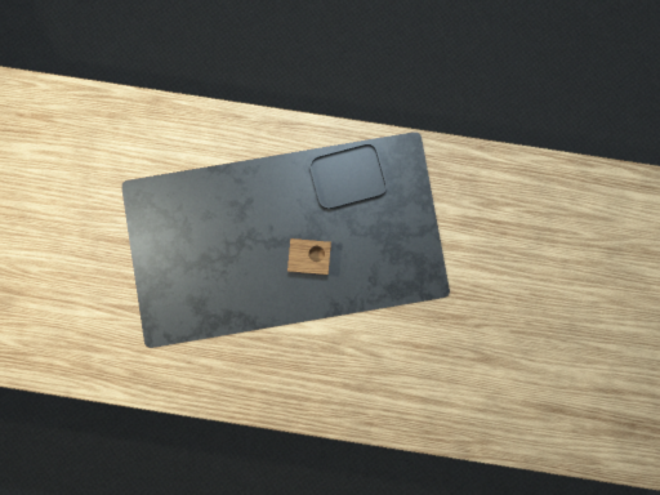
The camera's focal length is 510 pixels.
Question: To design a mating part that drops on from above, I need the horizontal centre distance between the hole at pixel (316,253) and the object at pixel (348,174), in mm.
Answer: 169 mm

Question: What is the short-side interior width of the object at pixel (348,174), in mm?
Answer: 101 mm

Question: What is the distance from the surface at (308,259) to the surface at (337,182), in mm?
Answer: 166 mm

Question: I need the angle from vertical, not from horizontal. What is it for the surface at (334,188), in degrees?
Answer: 90 deg

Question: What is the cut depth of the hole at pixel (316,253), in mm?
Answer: 23 mm

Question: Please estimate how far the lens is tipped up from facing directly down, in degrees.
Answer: 4 deg

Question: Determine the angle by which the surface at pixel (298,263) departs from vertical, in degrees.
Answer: 90 deg

